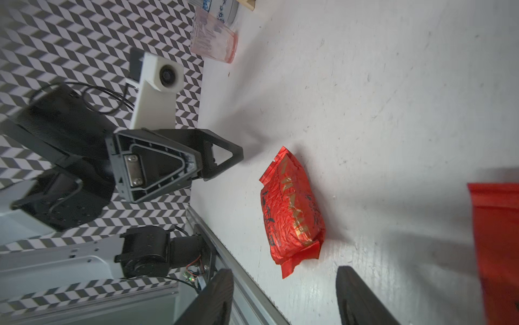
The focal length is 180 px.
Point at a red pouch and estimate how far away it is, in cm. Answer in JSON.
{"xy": [292, 218], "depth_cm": 12.3}
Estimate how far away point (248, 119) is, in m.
0.253
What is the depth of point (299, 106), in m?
0.174
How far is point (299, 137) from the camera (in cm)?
17.0
